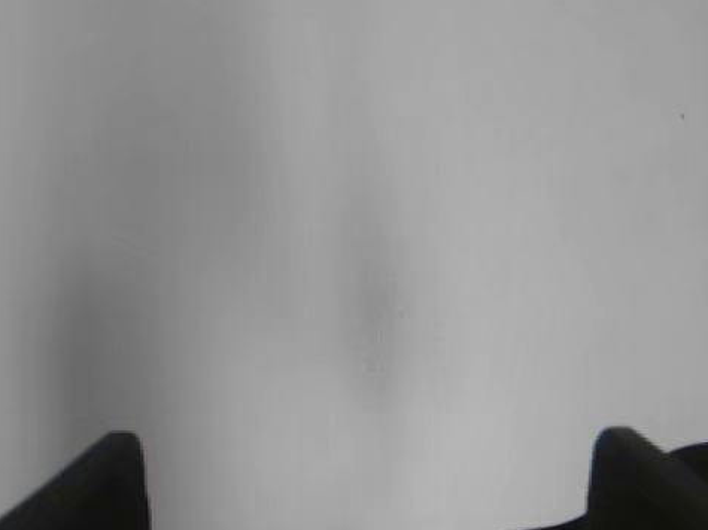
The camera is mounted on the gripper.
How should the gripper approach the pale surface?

Slowly, with light contact.

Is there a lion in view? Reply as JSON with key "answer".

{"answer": "no"}

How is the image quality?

The image is soft and low in detail, with blurry dark shapes at the bottom.

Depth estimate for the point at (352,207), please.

about 30.1 cm

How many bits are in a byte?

Eight bits

